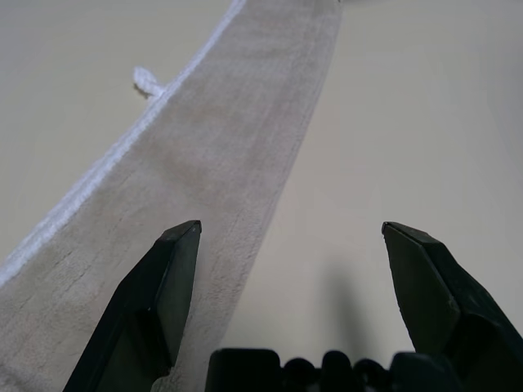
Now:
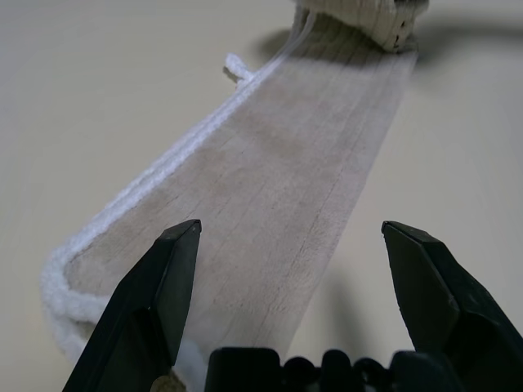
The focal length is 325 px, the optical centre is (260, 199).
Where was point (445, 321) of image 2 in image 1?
on the gripper
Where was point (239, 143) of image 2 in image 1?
[142, 176]
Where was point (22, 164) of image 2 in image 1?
out of view
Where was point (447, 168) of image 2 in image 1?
[359, 175]
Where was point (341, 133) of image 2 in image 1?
[251, 149]
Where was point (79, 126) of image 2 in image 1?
out of view
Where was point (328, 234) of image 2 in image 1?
[233, 272]
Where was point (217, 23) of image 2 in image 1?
[125, 31]
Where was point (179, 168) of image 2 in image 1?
[76, 216]
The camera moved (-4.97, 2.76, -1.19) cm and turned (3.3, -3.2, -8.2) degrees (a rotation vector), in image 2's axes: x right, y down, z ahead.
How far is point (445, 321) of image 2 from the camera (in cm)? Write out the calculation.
Same point in image 1: it moves with the camera, so can't triangulate
Estimated depth ≈ 7.9 cm
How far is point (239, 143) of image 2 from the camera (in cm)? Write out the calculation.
Same point in image 1: (142, 176)
Lens distortion: small
Corrected for the turn = (142, 176) rotated by (-3.3, 3.2, 8.2) degrees = (166, 180)
Disparity in x = 166 - 239 = -73 px
Pixels from centre = 166 - 260 = -94 px
Depth = (focal length * move right - pixels from centre * move ahead) / disparity = (325 * (-4.97) - (-94) * (-1.19)) / (-73) = (-1615.25 - 111.86) / (-73) = -1727.11 / (-73) = 23.7 cm
